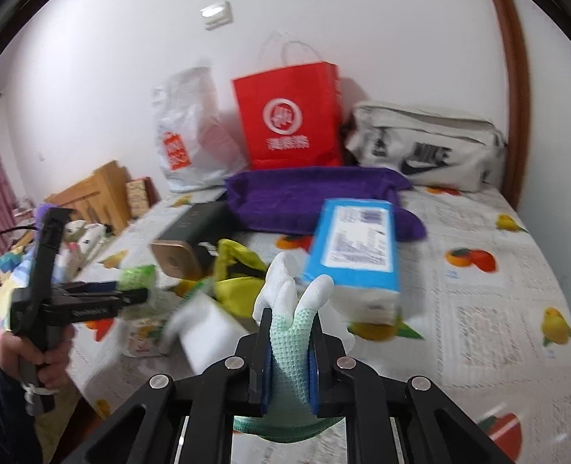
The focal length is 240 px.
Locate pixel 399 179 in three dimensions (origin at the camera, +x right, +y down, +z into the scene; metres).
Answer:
(0.230, -0.110, 0.453)

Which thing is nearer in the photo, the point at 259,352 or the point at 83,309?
the point at 259,352

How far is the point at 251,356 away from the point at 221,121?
29.42 inches

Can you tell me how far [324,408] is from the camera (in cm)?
5.8

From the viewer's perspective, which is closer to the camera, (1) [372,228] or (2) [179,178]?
(1) [372,228]

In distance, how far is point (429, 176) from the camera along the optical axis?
17.43 inches

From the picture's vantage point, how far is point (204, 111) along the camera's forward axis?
1.673ft

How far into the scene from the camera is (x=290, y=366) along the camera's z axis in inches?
3.18

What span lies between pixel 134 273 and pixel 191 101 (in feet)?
1.43

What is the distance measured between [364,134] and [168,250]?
1.484 feet

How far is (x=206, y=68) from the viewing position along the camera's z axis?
1.600ft

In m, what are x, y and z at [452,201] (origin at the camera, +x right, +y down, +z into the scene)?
(0.328, -0.067, 0.400)

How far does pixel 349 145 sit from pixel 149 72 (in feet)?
2.48

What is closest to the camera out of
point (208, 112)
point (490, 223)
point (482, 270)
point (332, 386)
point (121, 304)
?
point (332, 386)

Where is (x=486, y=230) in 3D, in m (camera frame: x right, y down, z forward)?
(0.338, -0.012, 0.309)

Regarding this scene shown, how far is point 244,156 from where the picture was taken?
644mm

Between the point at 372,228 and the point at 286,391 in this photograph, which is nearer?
the point at 286,391

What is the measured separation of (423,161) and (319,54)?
37.6cm

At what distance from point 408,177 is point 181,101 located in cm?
54.8

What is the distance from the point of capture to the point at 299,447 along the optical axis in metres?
0.13

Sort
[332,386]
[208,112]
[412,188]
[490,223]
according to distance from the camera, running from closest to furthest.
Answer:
[332,386]
[490,223]
[412,188]
[208,112]

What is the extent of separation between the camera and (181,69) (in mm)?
616

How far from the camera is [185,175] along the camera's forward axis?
0.60 metres
